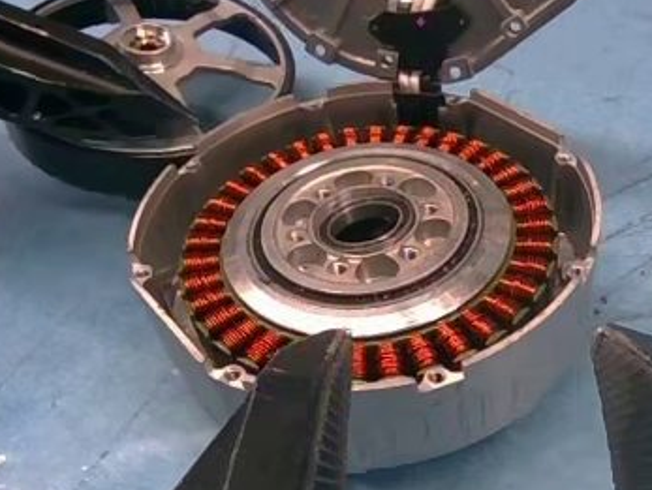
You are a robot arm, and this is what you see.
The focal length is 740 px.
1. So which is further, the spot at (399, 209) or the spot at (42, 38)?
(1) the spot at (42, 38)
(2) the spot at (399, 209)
1
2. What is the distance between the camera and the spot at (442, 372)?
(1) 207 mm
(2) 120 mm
2
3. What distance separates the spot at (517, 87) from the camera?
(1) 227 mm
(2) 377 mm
1
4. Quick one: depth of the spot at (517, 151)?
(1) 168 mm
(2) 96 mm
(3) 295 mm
1
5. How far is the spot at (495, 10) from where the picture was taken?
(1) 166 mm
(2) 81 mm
1
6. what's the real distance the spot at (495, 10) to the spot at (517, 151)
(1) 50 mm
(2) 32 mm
2
